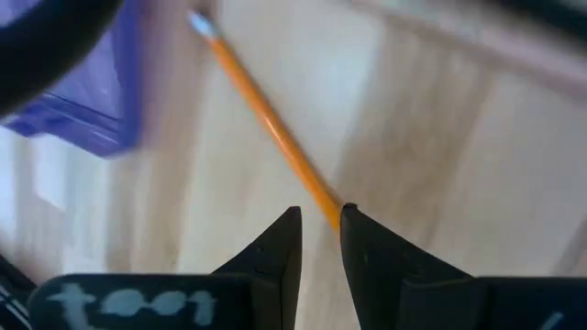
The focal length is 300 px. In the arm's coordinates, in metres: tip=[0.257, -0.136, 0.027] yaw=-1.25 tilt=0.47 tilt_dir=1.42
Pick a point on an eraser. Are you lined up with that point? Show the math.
Eraser: pixel (326, 203)
Going straight down, the gripper lands at: (348, 197)
Gap right in the image ≈ -0.011 m
Gap up in the image ≈ -0.004 m
Image right, in the arm's axes = (cos(yaw), sin(yaw)) = (cos(-1.25), sin(-1.25)) = (0.315, -0.949)
Image up, in the arm's axes = (-sin(yaw), cos(yaw)) = (0.949, 0.315)
Move = gap right * image right + gap up * image up = -0.011 * (0.315, -0.949) + (-0.004) * (0.949, 0.315) = (-0.007, 0.009) m
Target = tip + move = (0.257, -0.136) + (-0.007, 0.009) = (0.250, -0.127) m
Length of the move = sqrt((-0.007)^2 + 0.009^2) = 0.011 m
Lined up (within 0.02 m)? 0.011 < 0.02, so yes
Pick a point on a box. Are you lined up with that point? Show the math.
Box: pixel (83, 101)
Going straight down, the gripper lands at: (348, 197)
Gap right in the image ≈ -0.200 m
Gap up in the image ≈ 0.054 m
Image right, in the arm's axes = (cos(yaw), sin(yaw)) = (cos(-1.25), sin(-1.25)) = (0.315, -0.949)
Image up, in the arm's axes = (-sin(yaw), cos(yaw)) = (0.949, 0.315)
Move = gap right * image right + gap up * image up = -0.200 * (0.315, -0.949) + 0.054 * (0.949, 0.315) = (-0.012, 0.207) m
Target = tip + move = (0.257, -0.136) + (-0.012, 0.207) = (0.245, 0.071) m
Length of the move = sqrt((-0.012)^2 + 0.207^2) = 0.207 m
Lined up (within 0.02 m)? 0.207 >= 0.02, so no
